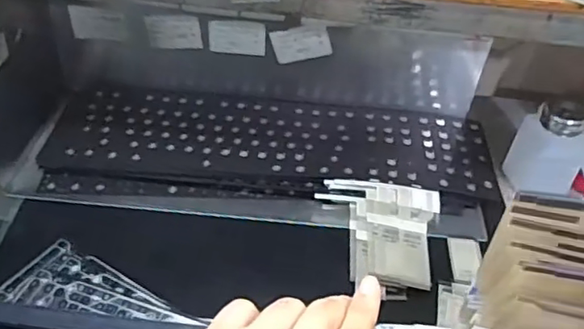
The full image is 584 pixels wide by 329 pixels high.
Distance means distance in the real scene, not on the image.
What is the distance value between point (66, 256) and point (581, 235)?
42.3 cm

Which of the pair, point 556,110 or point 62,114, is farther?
point 62,114

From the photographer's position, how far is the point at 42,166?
58.5 cm

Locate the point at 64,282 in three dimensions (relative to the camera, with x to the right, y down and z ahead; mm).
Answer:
(-186, 97, 470)

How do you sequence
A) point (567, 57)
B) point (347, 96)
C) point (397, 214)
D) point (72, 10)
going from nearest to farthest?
point (397, 214)
point (72, 10)
point (347, 96)
point (567, 57)

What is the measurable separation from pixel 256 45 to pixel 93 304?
32.1 cm

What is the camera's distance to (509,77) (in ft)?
2.501

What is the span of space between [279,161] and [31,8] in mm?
313

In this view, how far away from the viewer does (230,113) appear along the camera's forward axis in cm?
64.5

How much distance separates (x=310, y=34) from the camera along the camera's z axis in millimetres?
609

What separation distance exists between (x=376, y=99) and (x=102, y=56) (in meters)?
0.358

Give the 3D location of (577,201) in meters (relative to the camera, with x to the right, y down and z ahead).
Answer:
(0.115, 0.015, 0.232)

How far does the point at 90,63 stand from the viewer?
73.9 centimetres

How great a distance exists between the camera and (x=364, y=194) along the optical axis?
555mm

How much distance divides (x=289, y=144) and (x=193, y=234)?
0.157 meters

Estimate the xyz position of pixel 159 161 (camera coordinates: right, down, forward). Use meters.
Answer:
(-0.137, -0.003, 0.590)

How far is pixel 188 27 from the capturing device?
0.625 m

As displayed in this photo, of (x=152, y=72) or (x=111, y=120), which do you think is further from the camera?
(x=152, y=72)

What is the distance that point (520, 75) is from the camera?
2.492 ft

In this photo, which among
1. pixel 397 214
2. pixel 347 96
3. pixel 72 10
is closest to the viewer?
pixel 397 214

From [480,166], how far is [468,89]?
9.8 cm

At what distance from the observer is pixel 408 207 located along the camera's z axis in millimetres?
543

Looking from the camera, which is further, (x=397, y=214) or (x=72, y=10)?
(x=72, y=10)
